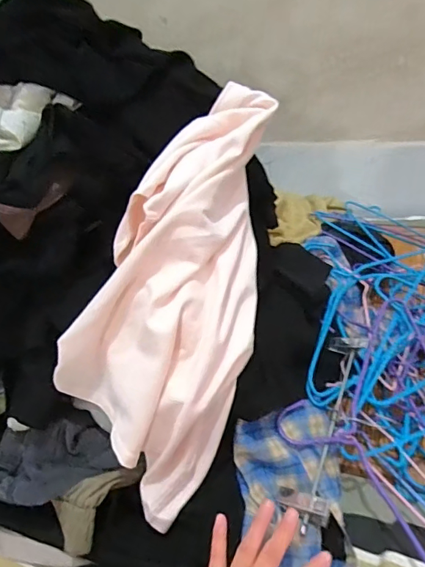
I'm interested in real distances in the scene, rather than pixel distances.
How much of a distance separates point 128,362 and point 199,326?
90mm

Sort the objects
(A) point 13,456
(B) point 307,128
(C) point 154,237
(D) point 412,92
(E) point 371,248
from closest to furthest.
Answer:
(C) point 154,237 → (A) point 13,456 → (E) point 371,248 → (D) point 412,92 → (B) point 307,128

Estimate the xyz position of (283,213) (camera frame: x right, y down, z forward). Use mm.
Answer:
(140, -138, 869)

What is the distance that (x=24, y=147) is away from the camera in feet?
1.56

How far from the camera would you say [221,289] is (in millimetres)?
496

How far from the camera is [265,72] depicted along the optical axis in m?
1.32

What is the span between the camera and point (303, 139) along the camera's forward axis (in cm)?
138.2

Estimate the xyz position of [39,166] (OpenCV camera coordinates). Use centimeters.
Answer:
(-18.6, -12.5, 47.4)

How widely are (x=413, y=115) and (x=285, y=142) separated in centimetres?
37.3

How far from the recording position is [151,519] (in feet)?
1.69

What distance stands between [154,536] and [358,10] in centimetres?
128.9

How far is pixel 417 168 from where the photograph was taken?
4.163 feet

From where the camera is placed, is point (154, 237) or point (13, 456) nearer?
point (154, 237)

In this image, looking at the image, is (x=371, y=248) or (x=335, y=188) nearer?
(x=371, y=248)

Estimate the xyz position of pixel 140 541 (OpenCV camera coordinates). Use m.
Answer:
(-0.087, 0.309, 0.530)

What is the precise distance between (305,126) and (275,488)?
44.34 inches

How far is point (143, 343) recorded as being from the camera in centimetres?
48.2

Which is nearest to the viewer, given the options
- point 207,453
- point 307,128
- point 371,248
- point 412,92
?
point 207,453

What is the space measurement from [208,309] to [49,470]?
29.7cm

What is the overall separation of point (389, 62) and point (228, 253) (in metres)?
0.99

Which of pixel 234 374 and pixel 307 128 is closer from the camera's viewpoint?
pixel 234 374

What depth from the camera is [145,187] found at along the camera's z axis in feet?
1.52

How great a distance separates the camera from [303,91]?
1.32 m
